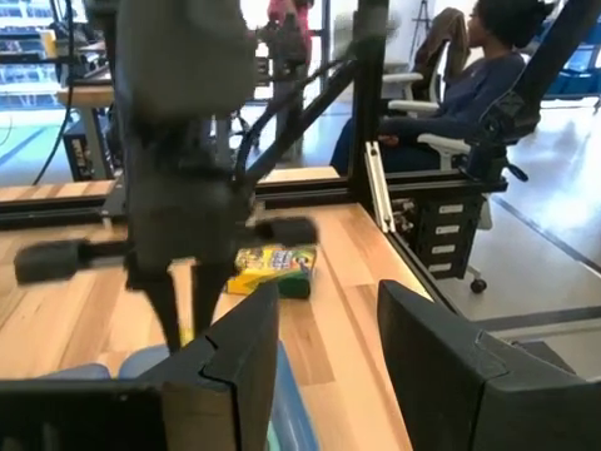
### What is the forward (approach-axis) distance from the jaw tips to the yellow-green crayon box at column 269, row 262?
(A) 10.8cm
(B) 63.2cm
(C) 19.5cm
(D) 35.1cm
D

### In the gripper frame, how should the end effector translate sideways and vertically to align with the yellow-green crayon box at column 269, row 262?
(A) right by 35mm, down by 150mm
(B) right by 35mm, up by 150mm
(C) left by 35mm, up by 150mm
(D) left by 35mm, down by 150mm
D

